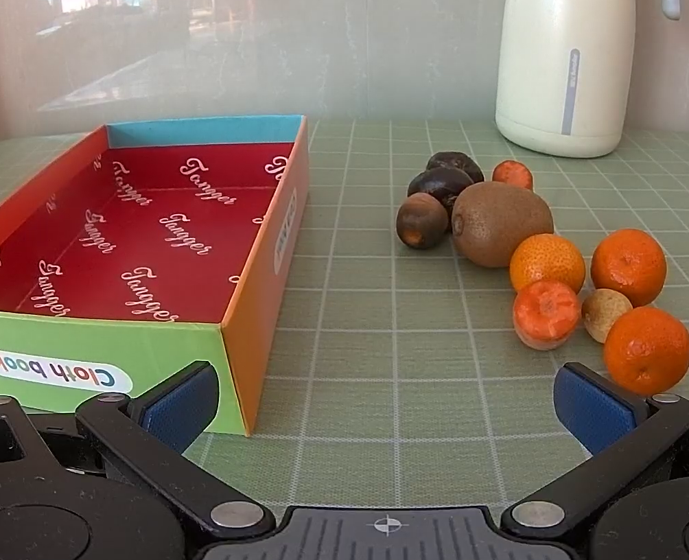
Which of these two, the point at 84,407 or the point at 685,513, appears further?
the point at 84,407

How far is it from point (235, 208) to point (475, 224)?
17.1 cm

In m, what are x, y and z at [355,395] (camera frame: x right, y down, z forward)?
(0.004, 0.048, 0.209)

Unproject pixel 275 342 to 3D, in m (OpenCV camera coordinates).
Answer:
(-0.033, 0.030, 0.240)

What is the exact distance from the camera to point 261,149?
1.180 ft

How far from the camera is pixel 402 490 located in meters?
0.169

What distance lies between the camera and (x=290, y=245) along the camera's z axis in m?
0.284

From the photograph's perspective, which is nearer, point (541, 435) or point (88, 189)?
point (541, 435)

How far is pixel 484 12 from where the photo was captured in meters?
0.472

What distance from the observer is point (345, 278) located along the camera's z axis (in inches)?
11.04

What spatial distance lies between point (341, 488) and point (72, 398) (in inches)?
4.44

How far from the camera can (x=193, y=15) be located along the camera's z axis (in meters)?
0.502

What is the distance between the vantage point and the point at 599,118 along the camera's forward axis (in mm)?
393

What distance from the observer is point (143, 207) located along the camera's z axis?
35.5 centimetres

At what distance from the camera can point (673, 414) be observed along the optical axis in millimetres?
81

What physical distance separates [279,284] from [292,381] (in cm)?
5.5

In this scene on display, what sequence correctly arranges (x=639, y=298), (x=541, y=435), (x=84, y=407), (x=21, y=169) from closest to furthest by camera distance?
(x=84, y=407)
(x=541, y=435)
(x=639, y=298)
(x=21, y=169)

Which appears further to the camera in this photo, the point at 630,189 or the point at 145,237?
the point at 630,189

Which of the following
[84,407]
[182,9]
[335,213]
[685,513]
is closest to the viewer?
[685,513]

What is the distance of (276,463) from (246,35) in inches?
18.82

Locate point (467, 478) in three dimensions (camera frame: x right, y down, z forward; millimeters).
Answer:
(43, 72, 172)

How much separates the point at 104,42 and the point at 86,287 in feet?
1.335

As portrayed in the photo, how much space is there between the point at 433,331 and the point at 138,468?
0.185 meters
